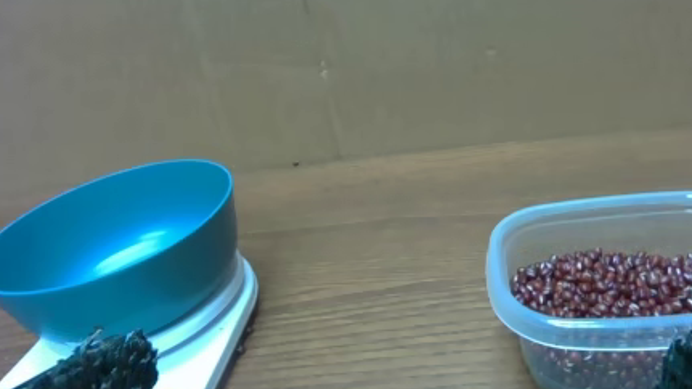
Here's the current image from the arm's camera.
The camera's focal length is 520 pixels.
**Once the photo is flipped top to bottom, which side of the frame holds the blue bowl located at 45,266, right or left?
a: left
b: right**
a: left

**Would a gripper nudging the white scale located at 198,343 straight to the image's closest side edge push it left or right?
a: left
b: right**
a: left

